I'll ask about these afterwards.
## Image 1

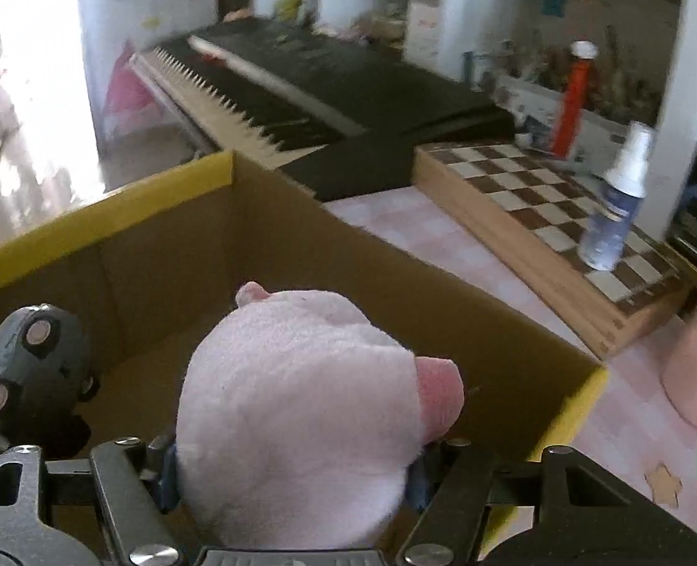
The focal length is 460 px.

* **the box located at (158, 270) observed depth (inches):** 10.6
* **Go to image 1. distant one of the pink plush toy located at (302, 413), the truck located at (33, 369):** truck
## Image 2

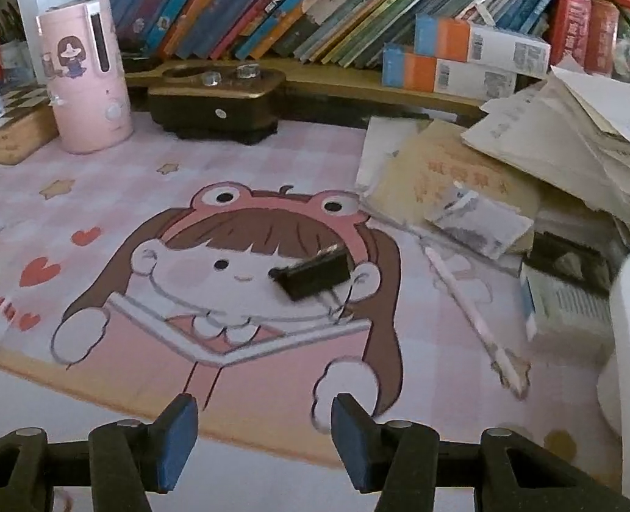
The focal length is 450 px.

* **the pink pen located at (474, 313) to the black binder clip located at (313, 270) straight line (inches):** 4.0
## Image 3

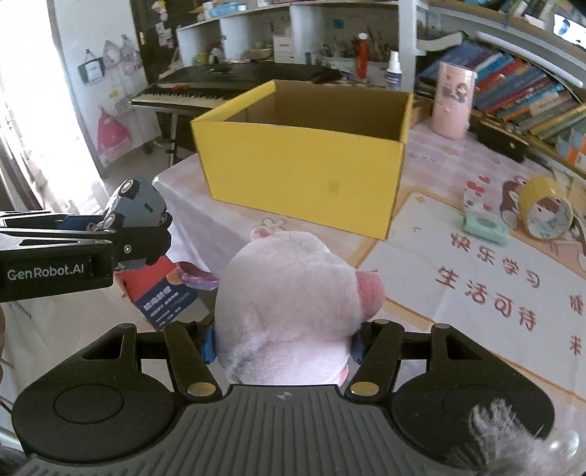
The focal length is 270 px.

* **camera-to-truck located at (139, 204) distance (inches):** 6.1
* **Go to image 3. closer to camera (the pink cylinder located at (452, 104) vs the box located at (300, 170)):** box
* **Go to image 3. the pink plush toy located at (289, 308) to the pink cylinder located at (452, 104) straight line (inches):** 22.4
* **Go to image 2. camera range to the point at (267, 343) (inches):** 9.7
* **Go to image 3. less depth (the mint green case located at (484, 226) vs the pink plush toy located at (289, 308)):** pink plush toy
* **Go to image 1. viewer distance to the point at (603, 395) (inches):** 11.6
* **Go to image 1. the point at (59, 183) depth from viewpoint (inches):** 78.4
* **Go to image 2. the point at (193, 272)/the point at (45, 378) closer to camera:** point at (45, 378)
